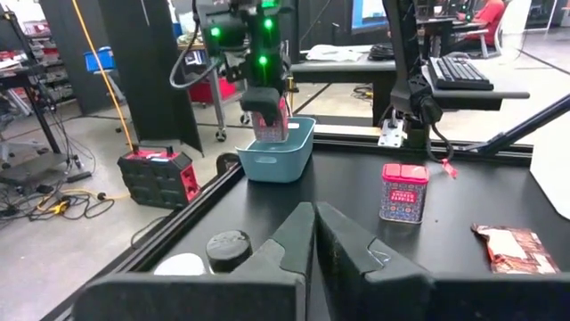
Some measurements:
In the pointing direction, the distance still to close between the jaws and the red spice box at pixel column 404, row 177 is 29.4 centimeters.
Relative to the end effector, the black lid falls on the left.
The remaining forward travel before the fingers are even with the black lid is 13.7 centimeters.
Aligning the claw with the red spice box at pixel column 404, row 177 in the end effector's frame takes 16.1 centimeters to the right and 10.9 centimeters down.
